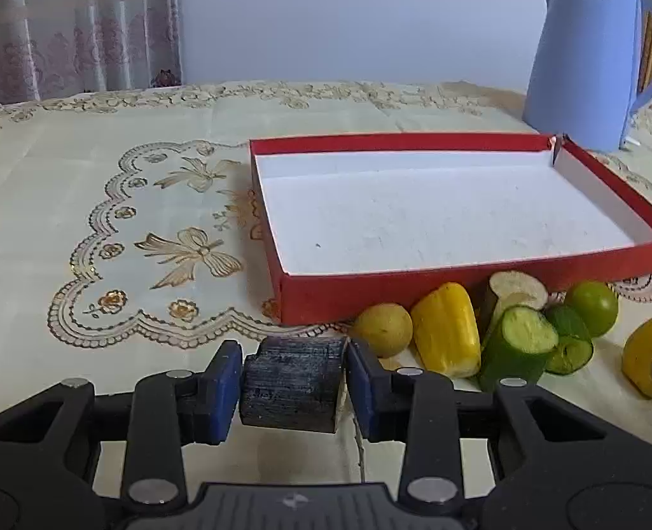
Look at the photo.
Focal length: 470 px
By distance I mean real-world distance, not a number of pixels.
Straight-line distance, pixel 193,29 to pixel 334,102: 87.9 cm.
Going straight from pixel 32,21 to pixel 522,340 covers 101.8 cm.
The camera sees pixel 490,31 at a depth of 108.3 cm.
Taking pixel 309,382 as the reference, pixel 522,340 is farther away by 6.9 cm.
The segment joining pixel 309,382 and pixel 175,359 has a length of 11.5 cm.
